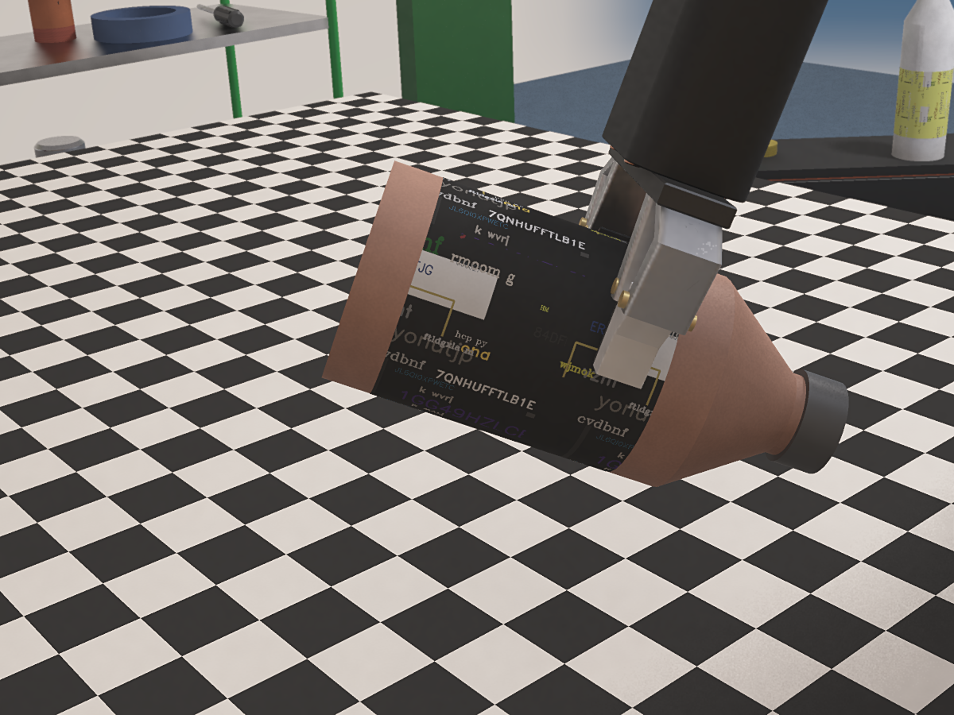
<question>Given the surface at (613, 160) and the bottle at (532, 333), return the one farther from the camera.
A: the bottle at (532, 333) B: the surface at (613, 160)</question>
<answer>B</answer>
<question>What's the distance to the surface at (396, 674) from the camera position?
A: 424mm B: 636mm C: 956mm</question>
<answer>A</answer>
<question>distance camera the surface at (451, 313)
A: 511mm B: 1094mm C: 349mm D: 748mm</question>
<answer>C</answer>
<question>Work out whether the surface at (86, 465) or the surface at (746, 72) is the more distant one.
A: the surface at (746, 72) B: the surface at (86, 465)</question>
<answer>B</answer>
